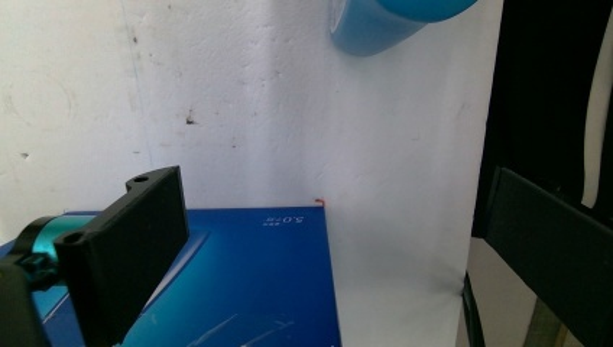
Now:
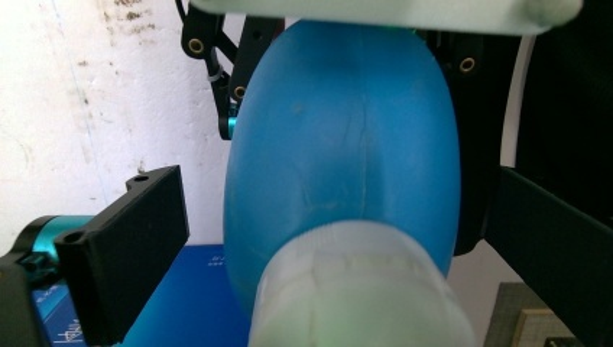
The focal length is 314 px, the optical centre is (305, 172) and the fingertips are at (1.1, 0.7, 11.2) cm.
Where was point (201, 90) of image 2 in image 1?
[261, 27]
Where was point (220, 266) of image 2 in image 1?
[276, 227]
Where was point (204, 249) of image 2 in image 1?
[255, 211]
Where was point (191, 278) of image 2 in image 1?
[242, 237]
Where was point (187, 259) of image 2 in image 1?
[237, 220]
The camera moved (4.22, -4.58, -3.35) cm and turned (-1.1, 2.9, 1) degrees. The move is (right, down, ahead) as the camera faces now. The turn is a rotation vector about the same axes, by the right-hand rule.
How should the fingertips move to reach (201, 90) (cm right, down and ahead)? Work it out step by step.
In image 1: (261, 27)
Lens distortion: small
Without the rotation = (261, 27) rotated by (1.1, -2.9, -1) degrees = (242, 19)
Disparity in y = 19 - 90 = -71 px
Pixels from centre = 19 - 172 = -153 px
Depth = (focal length * move down - pixels from centre * move ahead) / disparity = (314 * (-4.58) - (-153) * (-3.35)) / (-71) = (-1438.12 - 512.55) / (-71) = -1950.67 / (-71) = 27.5 cm
Right of the camera = (x - centre x) * depth / focal length = (201 - 305) * 27.5 / 314 = -9.1 cm
Down from the camera = (y - centre y) * depth / focal length = (90 - 172) * 27.5 / 314 = -7.2 cm
Offset = (right, down, depth) - fingertips = (-9.1, -7.2, 27.5) - (1.1, 0.7, 11.2) = (-10.2, -7.9, 16.3) cm
Would closing now pinch that exact spot? no
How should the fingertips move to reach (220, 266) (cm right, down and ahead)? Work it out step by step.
In image 1: (276, 227)
Lens distortion: small
Without the rotation = (276, 227) rotated by (1.1, -2.9, -1) degrees = (261, 222)
Disparity in y = 222 - 266 = -44 px
Pixels from centre = 222 - 172 = 50 px
Depth = (focal length * move down - pixels from centre * move ahead) / disparity = (314 * (-4.58) - 50 * (-3.35)) / (-44) = (-1438.12 - (-167.5)) / (-44) = -1270.62 / (-44) = 28.9 cm
Right of the camera = (x - centre x) * depth / focal length = (220 - 305) * 28.9 / 314 = -7.8 cm
Down from the camera = (y - centre y) * depth / focal length = (266 - 172) * 28.9 / 314 = 8.7 cm
Offset = (right, down, depth) - fingertips = (-7.8, 8.7, 28.9) - (1.1, 0.7, 11.2) = (-8.9, 8.0, 17.7) cm
Would closing now pinch that exact spot? no
